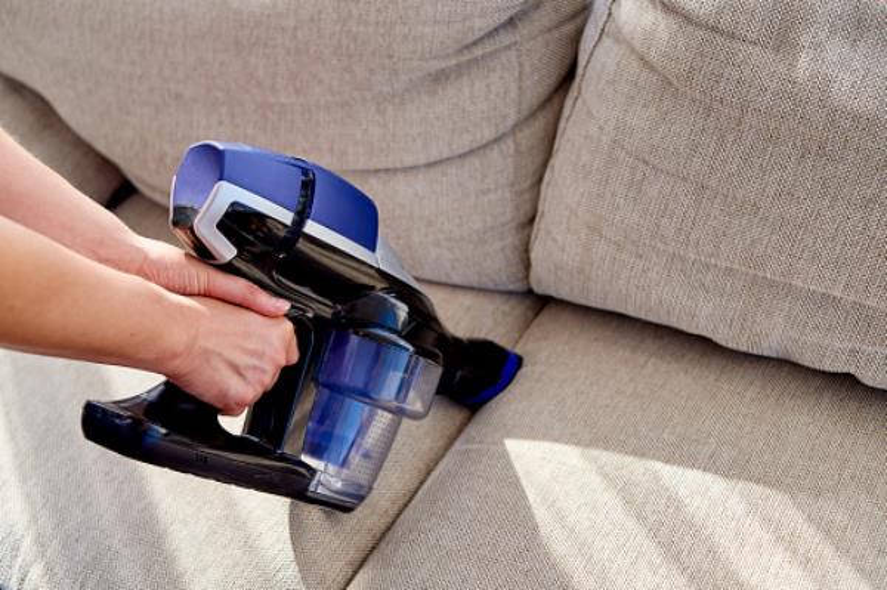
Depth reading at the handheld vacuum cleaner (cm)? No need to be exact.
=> 115 cm
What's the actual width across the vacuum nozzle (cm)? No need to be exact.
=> 7 cm
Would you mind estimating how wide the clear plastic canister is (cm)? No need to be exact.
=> 9 cm
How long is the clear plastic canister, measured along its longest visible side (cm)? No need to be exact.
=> 14 cm
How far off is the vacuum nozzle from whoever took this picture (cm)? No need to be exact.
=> 125 cm
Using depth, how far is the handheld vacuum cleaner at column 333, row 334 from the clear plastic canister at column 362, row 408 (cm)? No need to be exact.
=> 6 cm
